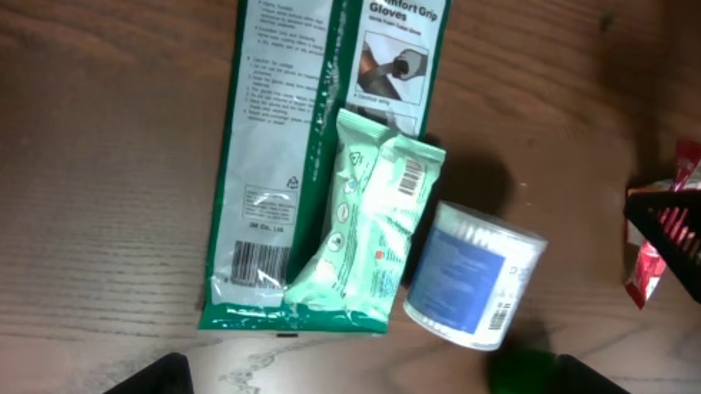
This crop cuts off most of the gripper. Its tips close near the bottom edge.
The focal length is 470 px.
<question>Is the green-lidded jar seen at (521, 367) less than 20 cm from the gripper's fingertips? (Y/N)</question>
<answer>N</answer>
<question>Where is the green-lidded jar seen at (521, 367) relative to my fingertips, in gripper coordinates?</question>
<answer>13.9 cm right / 22.6 cm down / 23.7 cm forward</answer>
